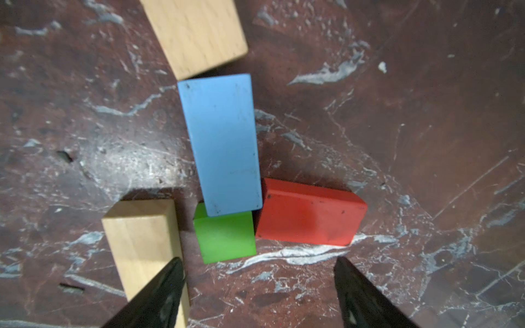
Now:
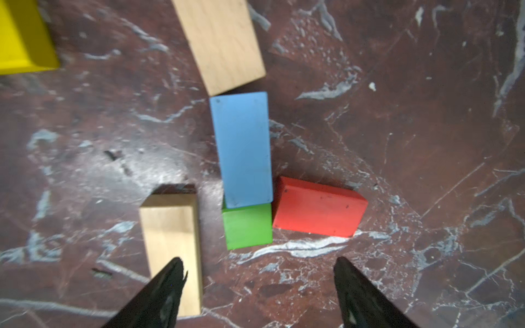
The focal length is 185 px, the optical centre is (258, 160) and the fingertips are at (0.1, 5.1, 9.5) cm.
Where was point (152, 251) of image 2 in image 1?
[123, 266]
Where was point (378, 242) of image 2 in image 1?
[384, 246]
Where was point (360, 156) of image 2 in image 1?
[366, 151]
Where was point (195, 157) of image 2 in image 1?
[169, 156]
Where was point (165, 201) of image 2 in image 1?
[135, 209]
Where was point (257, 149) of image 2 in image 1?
[240, 146]
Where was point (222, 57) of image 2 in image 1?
[189, 28]
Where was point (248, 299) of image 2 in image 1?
[241, 310]
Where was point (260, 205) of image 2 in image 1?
[248, 212]
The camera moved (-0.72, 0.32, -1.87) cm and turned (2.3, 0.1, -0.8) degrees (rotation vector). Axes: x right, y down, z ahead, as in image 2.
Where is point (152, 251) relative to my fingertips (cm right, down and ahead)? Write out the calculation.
Match in image 1: (123, 266)
Lens distortion: small
With the camera's turn undone = (123, 266) rotated by (-2.3, -0.1, 0.8) degrees = (118, 274)
Shift in x = 118 - 152 = -34 px
Pixels from centre = 118 - 258 = -140 px
Depth = (focal length × move right - pixels from centre × move ahead) / shift = (185 × (-0.72) - (-140) × (-1.87)) / (-34) = (-133.2 - 261.8) / (-34) = -395 / (-34) = 11.6 cm
Right of the camera ≈ -6.6 cm
Down from the camera ≈ 5.3 cm
From the fingertips = (right, down, depth) - fingertips = (-6.6, 5.3, 11.6) - (0.1, 5.1, 9.5) = (-6.7, 0.2, 2.1) cm
Would the fingertips close on that exact spot? no
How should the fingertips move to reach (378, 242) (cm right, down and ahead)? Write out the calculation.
Match in image 1: (384, 246)
Lens distortion: small
With the camera's turn undone = (384, 246) rotated by (-2.3, -0.1, 0.8) degrees = (385, 257)
Shift in y = 257 - 242 = 15 px
Pixels from centre = 257 - 160 = 97 px
Depth = (focal length × move down - pixels from centre × move ahead) / shift = (185 × 0.32 - 97 × (-1.87)) / 15 = (59.2 - (-181.39)) / 15 = 240.59 / 15 = 16.0 cm
Right of the camera ≈ 10.4 cm
Down from the camera ≈ 6.6 cm
From the fingertips = (right, down, depth) - fingertips = (10.4, 6.6, 16.0) - (0.1, 5.1, 9.5) = (10.3, 1.5, 6.5) cm
Would the fingertips close on that exact spot? no
